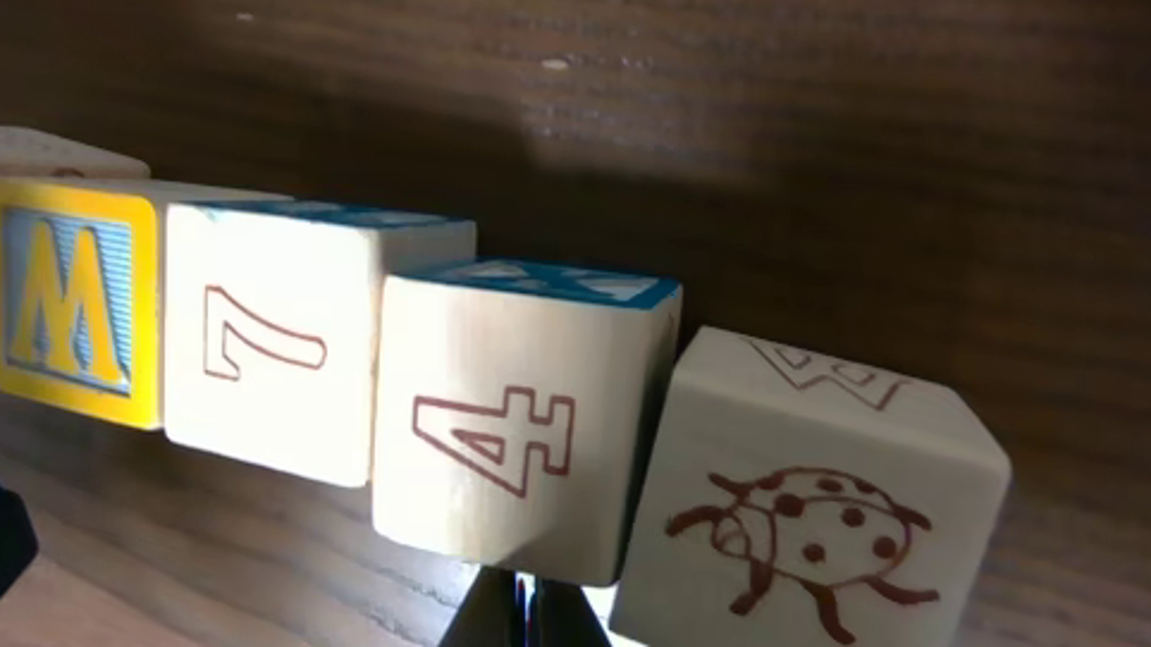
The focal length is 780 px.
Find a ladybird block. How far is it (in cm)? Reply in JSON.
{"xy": [829, 476], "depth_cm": 6.9}
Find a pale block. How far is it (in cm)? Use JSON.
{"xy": [526, 344], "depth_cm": 7.6}
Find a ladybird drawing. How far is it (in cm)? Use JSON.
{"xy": [817, 531], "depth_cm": 7.0}
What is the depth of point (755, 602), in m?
0.072
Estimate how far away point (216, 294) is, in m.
0.089
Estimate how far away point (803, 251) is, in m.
0.096
